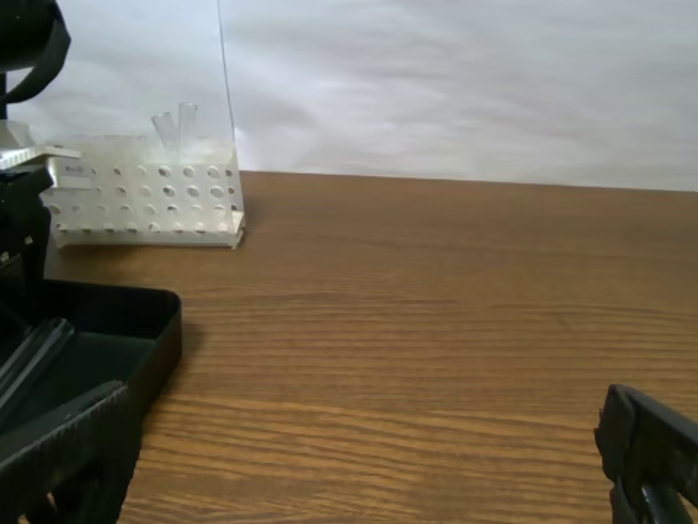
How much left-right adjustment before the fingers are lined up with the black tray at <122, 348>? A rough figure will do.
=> 7 in left
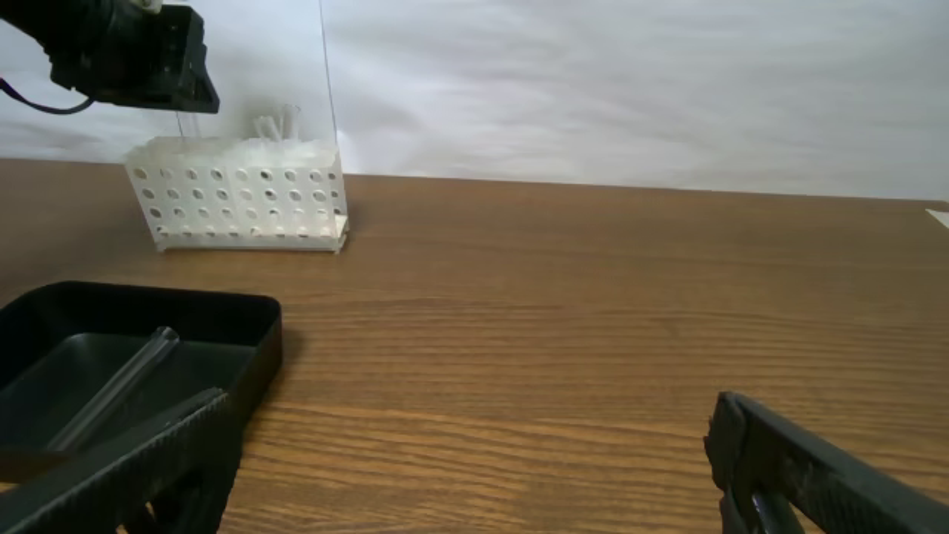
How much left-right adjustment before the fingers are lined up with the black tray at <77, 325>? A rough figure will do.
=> 12 in left
